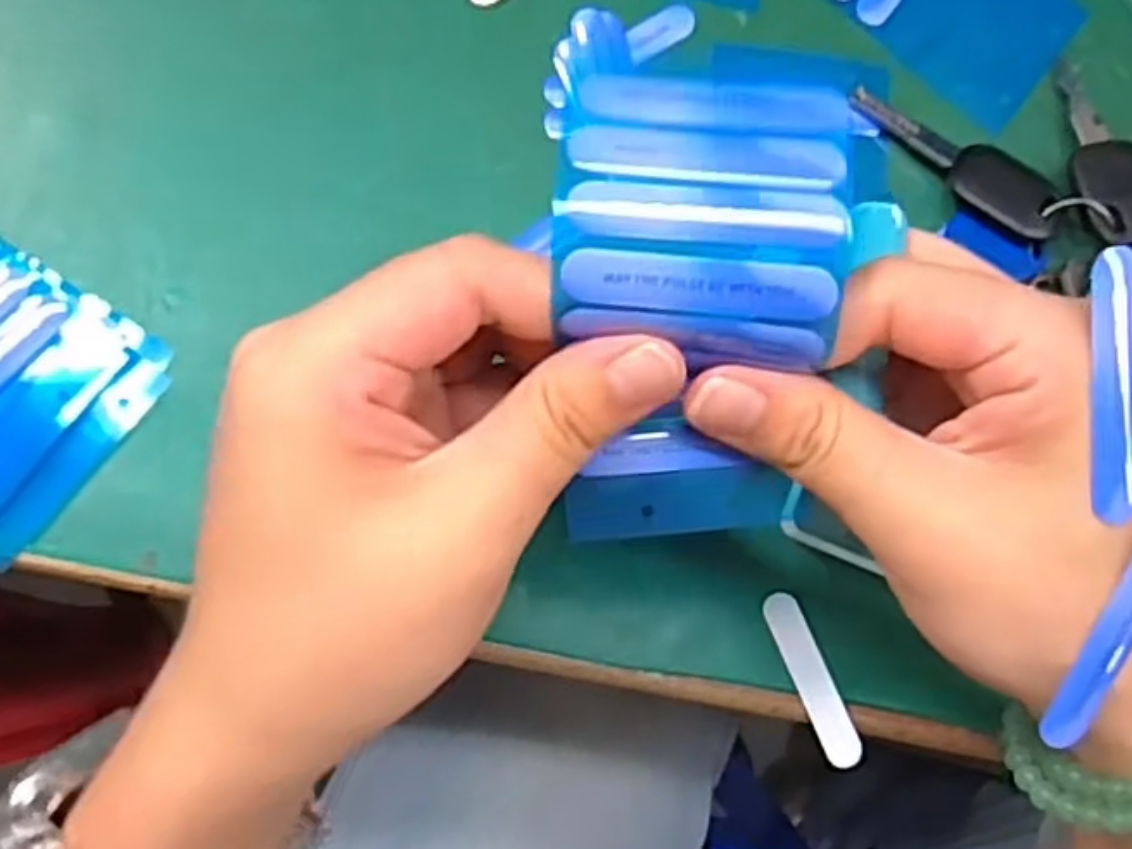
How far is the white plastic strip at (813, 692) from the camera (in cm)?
29.2
